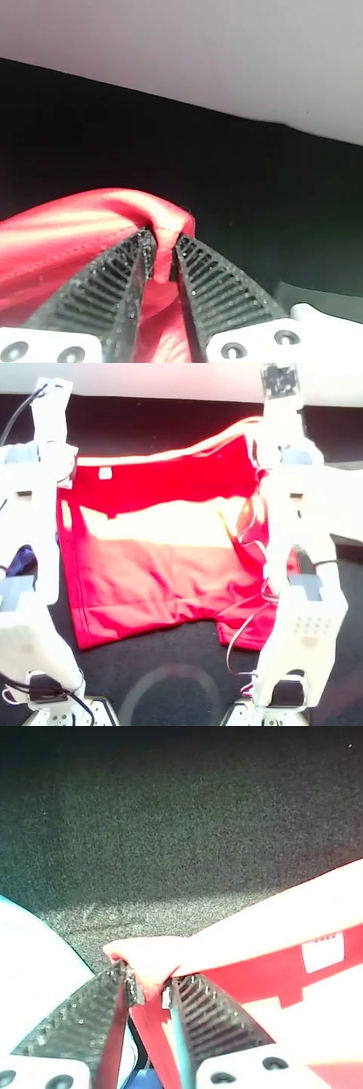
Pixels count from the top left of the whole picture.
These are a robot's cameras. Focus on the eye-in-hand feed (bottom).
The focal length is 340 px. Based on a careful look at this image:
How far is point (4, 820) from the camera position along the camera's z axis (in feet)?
0.725

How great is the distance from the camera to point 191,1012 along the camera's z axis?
9.6 centimetres

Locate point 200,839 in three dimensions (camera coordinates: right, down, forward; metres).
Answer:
(0.011, -0.040, 0.200)

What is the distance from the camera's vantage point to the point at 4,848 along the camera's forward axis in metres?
0.220

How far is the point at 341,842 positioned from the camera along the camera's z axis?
18.7 centimetres

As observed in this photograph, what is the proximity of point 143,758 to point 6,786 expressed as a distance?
0.301 ft

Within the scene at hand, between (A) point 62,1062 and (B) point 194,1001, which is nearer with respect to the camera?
(A) point 62,1062

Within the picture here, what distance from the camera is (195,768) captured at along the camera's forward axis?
0.202 metres

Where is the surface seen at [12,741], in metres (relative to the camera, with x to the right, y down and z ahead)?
(-0.110, -0.108, 0.223)

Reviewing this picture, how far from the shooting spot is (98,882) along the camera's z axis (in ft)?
0.682

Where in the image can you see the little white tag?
[322,951]

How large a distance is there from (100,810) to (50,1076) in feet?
0.558

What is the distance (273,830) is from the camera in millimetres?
194

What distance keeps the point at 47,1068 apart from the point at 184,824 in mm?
157

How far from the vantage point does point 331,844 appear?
0.188 meters

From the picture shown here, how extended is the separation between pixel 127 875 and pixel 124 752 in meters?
0.075

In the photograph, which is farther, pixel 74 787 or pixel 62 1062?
pixel 74 787

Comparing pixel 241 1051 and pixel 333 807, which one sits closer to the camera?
pixel 241 1051
